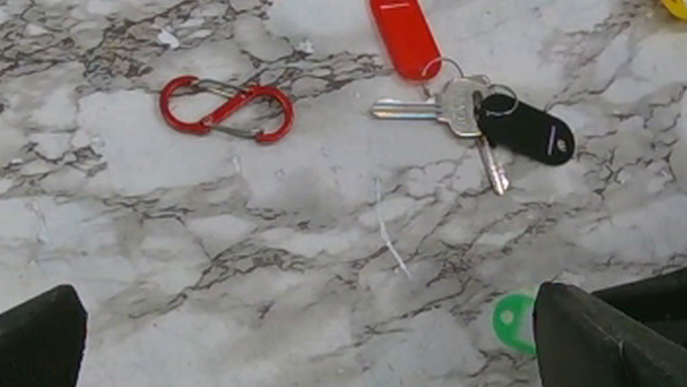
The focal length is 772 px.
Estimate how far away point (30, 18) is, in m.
0.290
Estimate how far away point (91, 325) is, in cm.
26.9
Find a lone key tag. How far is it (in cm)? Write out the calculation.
Location: (513, 321)
Edges: (512, 293), (514, 350)
Span in pixels = sqrt((514 - 512)**2 + (350 - 293)**2) = 57 px
Actual span ~ 2.3 cm
Distance = focal length * actual span / span in pixels = 772 * 2.3 / 57 = 31.2 cm
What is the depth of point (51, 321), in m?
0.131
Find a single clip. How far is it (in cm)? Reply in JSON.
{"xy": [228, 106], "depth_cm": 29.5}
